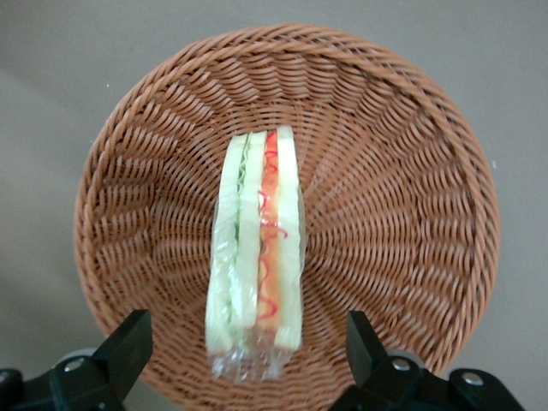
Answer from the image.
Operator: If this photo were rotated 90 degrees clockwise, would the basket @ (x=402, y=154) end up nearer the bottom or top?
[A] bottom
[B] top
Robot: [A] bottom
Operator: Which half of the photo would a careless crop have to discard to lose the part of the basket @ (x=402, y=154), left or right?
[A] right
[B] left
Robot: [A] right
